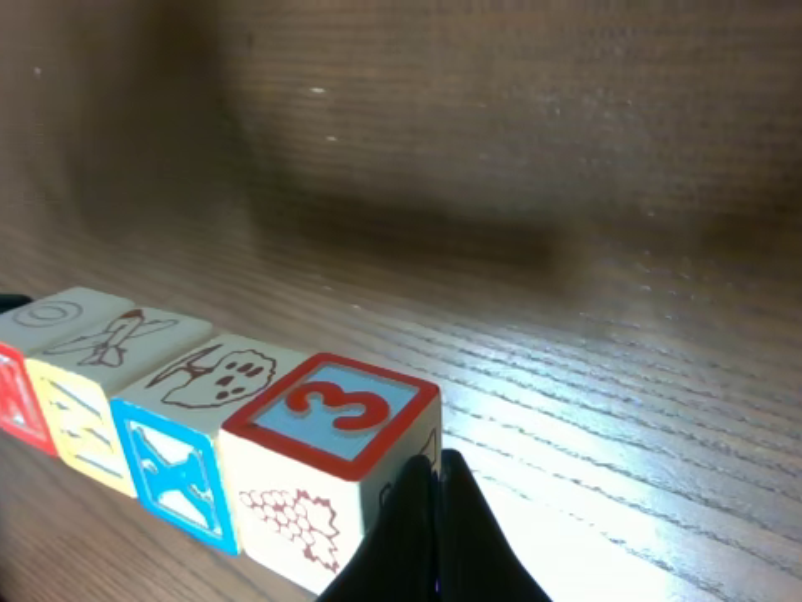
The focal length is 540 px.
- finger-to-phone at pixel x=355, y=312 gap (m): not in frame
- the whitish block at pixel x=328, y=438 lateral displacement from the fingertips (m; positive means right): -0.016
